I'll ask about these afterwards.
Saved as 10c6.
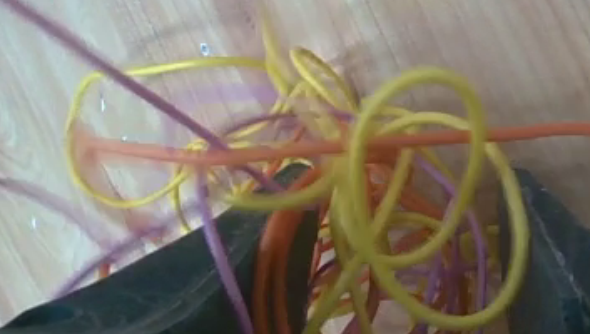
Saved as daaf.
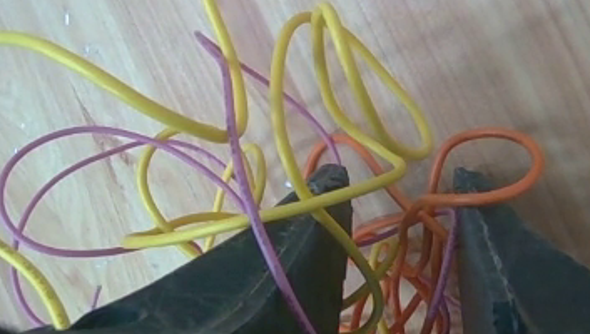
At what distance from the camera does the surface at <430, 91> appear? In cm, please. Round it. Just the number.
15

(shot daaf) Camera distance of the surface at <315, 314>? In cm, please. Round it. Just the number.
11

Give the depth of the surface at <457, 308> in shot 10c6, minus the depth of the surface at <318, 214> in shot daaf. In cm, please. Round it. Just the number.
3

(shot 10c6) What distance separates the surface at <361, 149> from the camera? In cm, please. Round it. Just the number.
14

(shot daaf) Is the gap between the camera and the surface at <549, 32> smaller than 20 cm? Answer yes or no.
Yes

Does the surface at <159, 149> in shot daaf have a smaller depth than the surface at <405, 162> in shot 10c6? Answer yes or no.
No

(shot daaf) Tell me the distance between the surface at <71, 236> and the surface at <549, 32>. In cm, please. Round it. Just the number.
17

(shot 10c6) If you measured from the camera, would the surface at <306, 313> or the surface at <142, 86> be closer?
surface at <306, 313>

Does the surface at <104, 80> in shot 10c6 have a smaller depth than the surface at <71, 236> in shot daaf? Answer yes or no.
Yes

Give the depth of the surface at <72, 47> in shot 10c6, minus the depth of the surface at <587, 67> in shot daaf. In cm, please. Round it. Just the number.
8

